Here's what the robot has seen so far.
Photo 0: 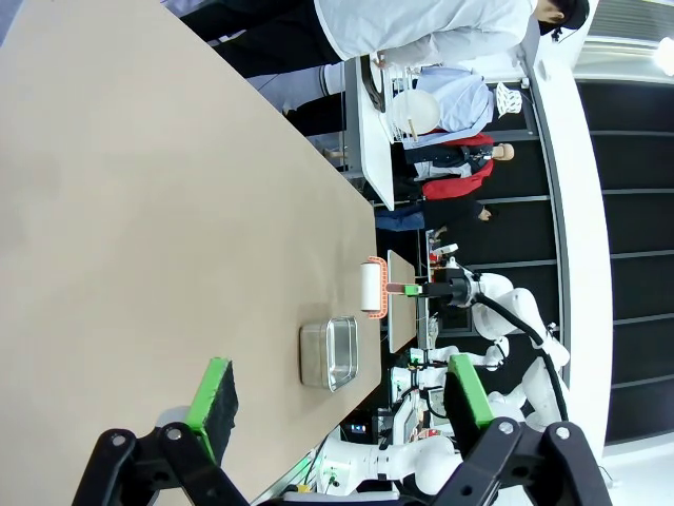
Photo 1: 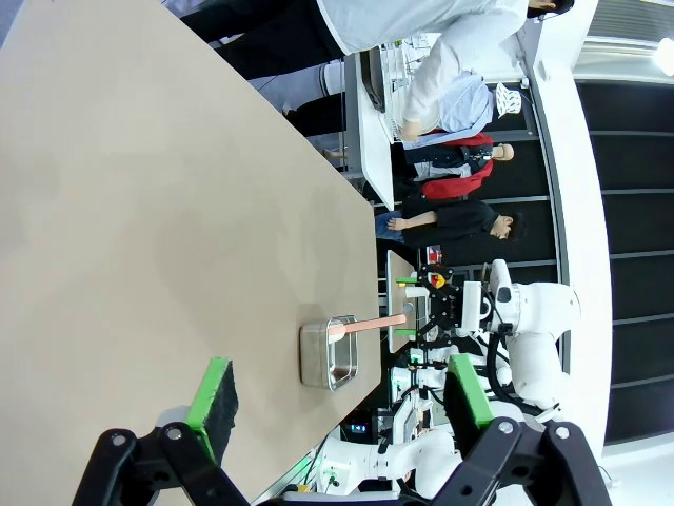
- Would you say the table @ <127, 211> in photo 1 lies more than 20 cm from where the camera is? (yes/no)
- Yes
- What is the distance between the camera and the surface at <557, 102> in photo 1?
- Roughly 414 cm
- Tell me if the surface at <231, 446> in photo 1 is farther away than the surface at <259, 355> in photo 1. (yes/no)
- No
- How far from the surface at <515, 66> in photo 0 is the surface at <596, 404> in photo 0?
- Roughly 457 cm
